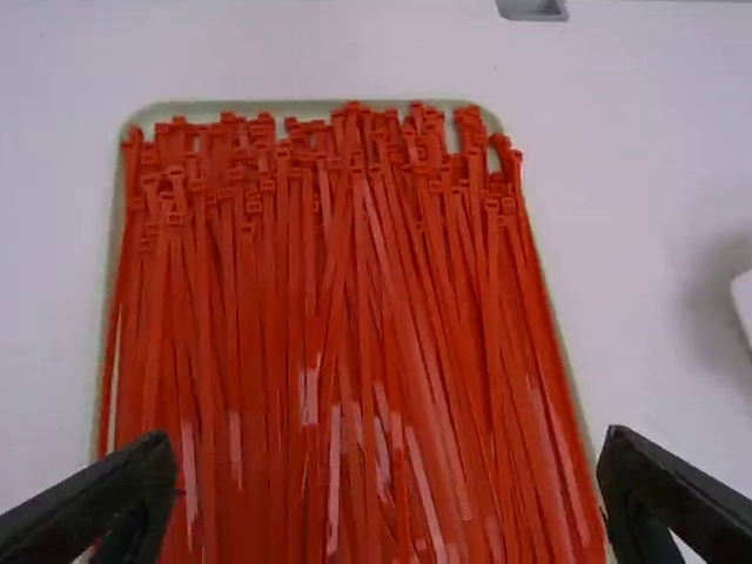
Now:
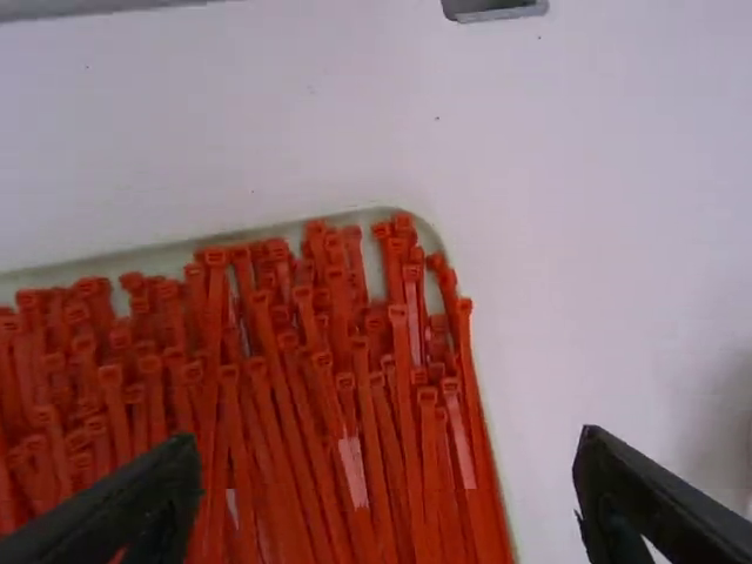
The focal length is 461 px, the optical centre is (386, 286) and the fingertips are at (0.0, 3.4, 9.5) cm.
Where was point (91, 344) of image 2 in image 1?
[266, 147]
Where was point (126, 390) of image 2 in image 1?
[290, 169]
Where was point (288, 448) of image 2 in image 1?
[393, 220]
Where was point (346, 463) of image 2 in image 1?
[433, 237]
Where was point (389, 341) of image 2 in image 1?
[464, 173]
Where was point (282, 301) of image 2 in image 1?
[393, 141]
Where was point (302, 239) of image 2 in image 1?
[407, 109]
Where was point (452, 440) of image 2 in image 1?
[509, 236]
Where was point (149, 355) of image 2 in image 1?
[307, 151]
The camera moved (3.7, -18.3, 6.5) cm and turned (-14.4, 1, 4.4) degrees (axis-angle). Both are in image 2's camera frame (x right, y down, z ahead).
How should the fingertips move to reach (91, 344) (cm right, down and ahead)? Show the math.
In image 1: (266, 147)
Lens distortion: small
Without the rotation = (266, 147) rotated by (14.4, -1, -4.4) degrees = (226, 18)
Disparity in y = 18 - 344 = -326 px
Pixels from centre = 18 - 286 = -268 px
Depth = (focal length × move down - pixels from centre × move ahead) / disparity = (461 × (-18.3) - (-268) × 6.5) / (-326) = (-8436.3 - (-1742)) / (-326) = -6694.3 / (-326) = 20.5 cm
Right of the camera ≈ -13.3 cm
Down from the camera ≈ 2.6 cm
Offset = (right, down, depth) - fingertips = (-13.3, 2.6, 20.5) - (0.0, 3.4, 9.5) = (-13.3, -0.8, 11.0) cm
Between the fingers? no
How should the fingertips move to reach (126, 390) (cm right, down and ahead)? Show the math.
In image 1: (290, 169)
Lens distortion: small
Without the rotation = (290, 169) rotated by (14.4, -1, -4.4) degrees = (257, 43)
Disparity in y = 43 - 390 = -347 px
Pixels from centre = 43 - 286 = -243 px
Depth = (focal length × move down - pixels from centre × move ahead) / disparity = (461 × (-18.3) - (-243) × 6.5) / (-347) = (-8436.3 - (-1579.5)) / (-347) = -6856.8 / (-347) = 19.8 cm
Right of the camera = (x - centre x) × depth / focal length = (126 - 386) × 19.8 / 461 = -11.2 cm
Down from the camera = (y - centre y) × depth / focal length = (390 - 286) × 19.8 / 461 = 4.5 cm
Offset = (right, down, depth) - fingertips = (-11.2, 4.5, 19.8) - (0.0, 3.4, 9.5) = (-11.2, 1.1, 10.3) cm
Between the fingers? no
